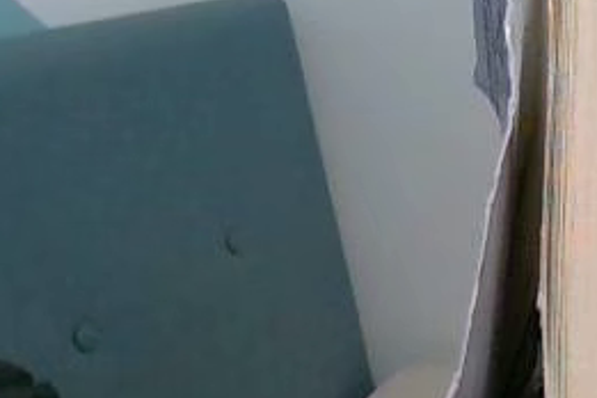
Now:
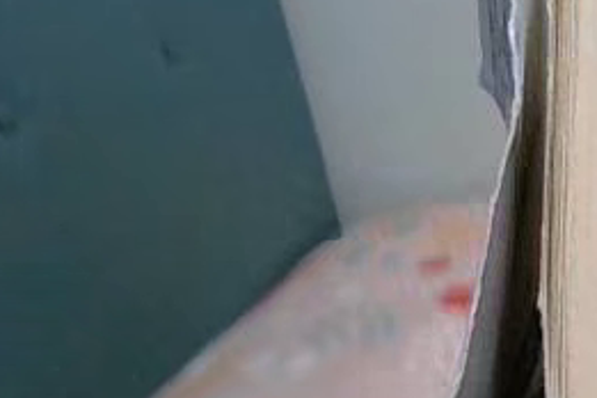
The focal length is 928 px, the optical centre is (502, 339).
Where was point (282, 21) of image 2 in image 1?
[329, 192]
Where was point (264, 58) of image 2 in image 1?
[312, 231]
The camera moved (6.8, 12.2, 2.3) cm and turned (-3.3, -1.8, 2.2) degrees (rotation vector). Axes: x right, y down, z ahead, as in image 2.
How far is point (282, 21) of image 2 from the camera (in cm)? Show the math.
Same point in image 1: (329, 192)
Lens distortion: small
Without the rotation = (329, 192) rotated by (3.3, 1.8, -2.2) degrees = (351, 144)
Disparity in y = 144 − 21 = 123 px
Pixels from centre = 144 − 339 = -195 px
Depth = (focal length × move down − pixels from centre × move ahead) / disparity = (928 × 12.2 − (-195) × 2.3) / 123 = (11321.6 − (-448.5)) / 123 = 11770.1 / 123 = 95.7 cm
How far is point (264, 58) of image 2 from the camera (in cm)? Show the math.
Same point in image 1: (312, 231)
Lens distortion: small
Without the rotation = (312, 231) rotated by (3.3, 1.8, -2.2) degrees = (336, 184)
Disparity in y = 184 − 58 = 126 px
Pixels from centre = 184 − 339 = -155 px
Depth = (focal length × move down − pixels from centre × move ahead) / disparity = (928 × 12.2 − (-155) × 2.3) / 126 = (11321.6 − (-356.5)) / 126 = 11678.1 / 126 = 92.7 cm
